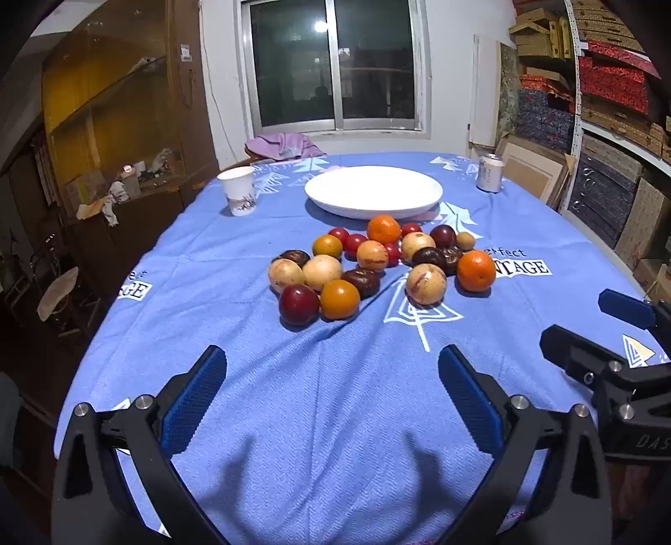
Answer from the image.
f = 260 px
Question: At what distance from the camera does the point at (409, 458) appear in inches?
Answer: 5.3 inches

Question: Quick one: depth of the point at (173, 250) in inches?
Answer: 14.3 inches

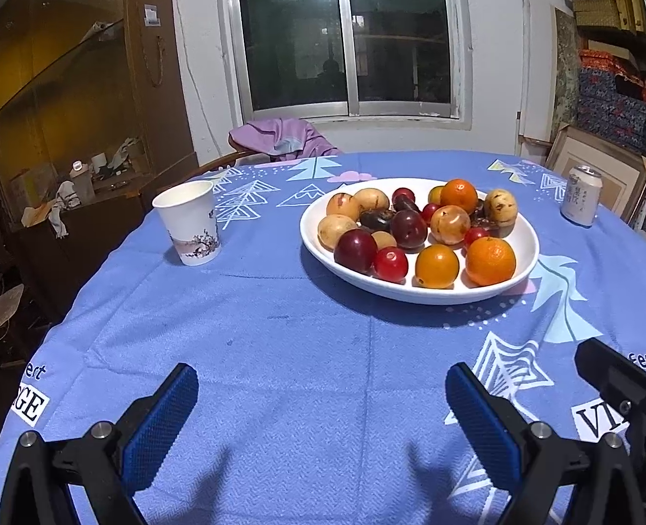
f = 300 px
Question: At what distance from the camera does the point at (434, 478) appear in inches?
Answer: 5.0 inches

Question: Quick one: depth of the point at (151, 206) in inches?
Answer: 38.0 inches

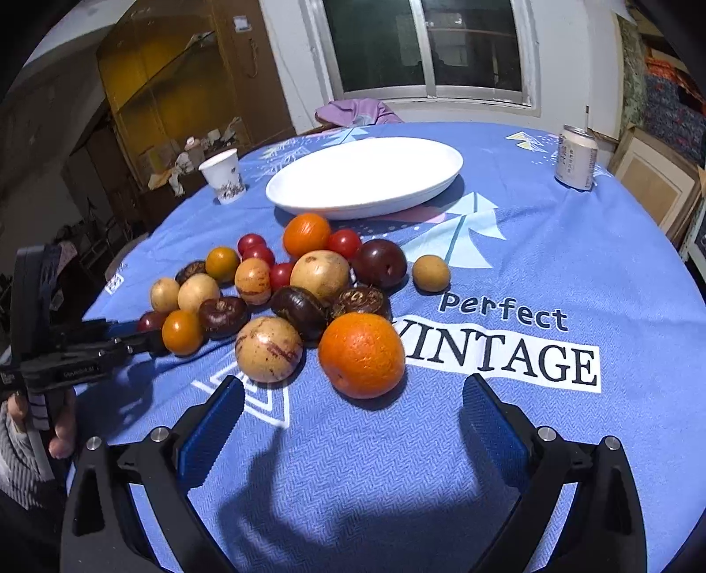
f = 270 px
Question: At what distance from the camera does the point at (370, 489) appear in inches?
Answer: 4.4 inches

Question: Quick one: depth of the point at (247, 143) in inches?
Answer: 43.5 inches

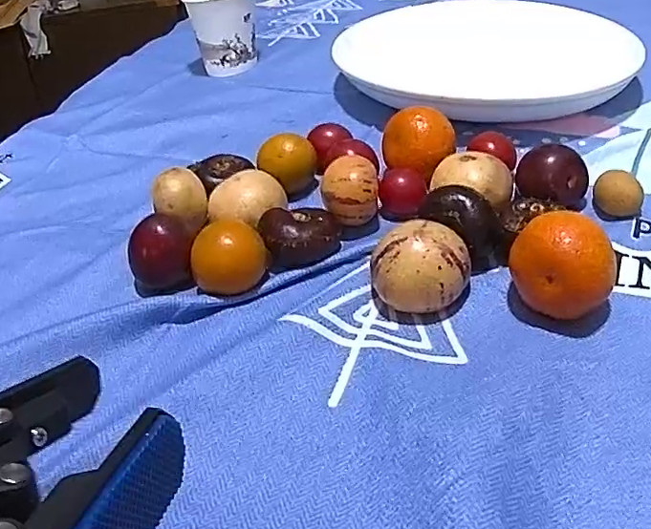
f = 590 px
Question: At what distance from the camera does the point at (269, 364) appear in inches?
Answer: 9.8 inches

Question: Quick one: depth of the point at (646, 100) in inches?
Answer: 15.9 inches

